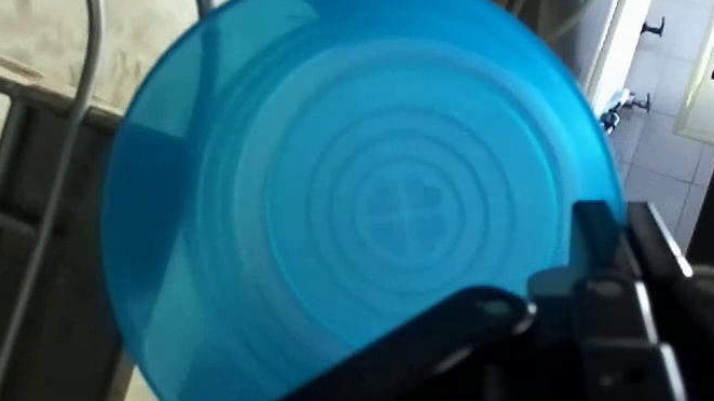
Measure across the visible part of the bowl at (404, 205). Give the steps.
Real span ≈ 11.3 cm
Edge pixels: (105, 272), (560, 63)
Span in the image = √((560 − 105)² + (272 − 63)²) = 501 px
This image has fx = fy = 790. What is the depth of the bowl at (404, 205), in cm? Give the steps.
Depth = focal length × real span ÷ span in the image = 790 × 11.3 ÷ 501 = 17.8 cm
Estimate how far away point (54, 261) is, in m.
0.228
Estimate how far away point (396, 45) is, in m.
0.182
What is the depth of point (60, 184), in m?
0.226
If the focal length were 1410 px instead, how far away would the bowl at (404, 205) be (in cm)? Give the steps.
Depth = focal length × real span ÷ span in the image = 1410 × 11.3 ÷ 501 = 31.8 cm
